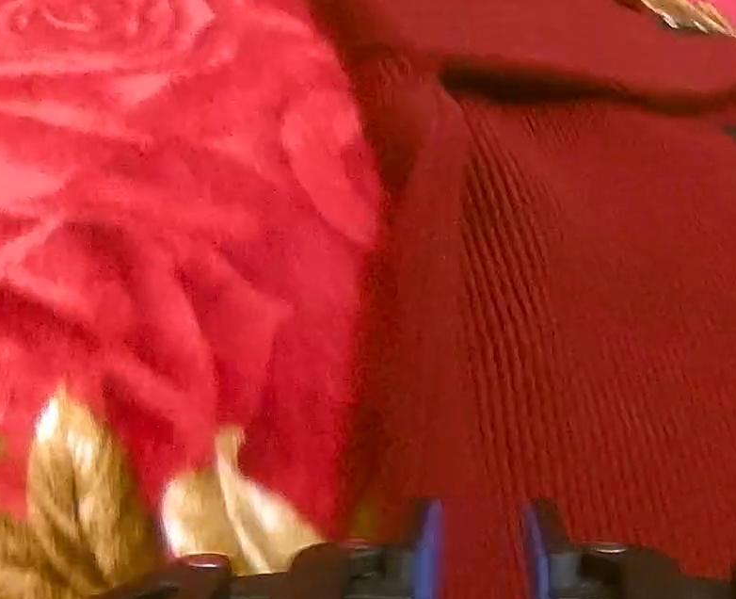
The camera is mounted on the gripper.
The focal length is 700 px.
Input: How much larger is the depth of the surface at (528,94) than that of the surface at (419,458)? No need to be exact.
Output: Around 16 cm deeper.
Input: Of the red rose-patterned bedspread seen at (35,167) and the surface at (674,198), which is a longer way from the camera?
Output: I'd go with the surface at (674,198).
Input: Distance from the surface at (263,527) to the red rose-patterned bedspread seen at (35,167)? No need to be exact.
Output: Estimated: 19 cm.
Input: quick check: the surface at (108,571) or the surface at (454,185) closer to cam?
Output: It looks like the surface at (108,571) is nearer.
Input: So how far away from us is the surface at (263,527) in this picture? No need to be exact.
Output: It's 23 cm away.
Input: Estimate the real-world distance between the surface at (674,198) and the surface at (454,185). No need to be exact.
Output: approx 14 cm
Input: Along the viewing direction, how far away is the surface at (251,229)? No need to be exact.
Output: I'd say 30 cm.
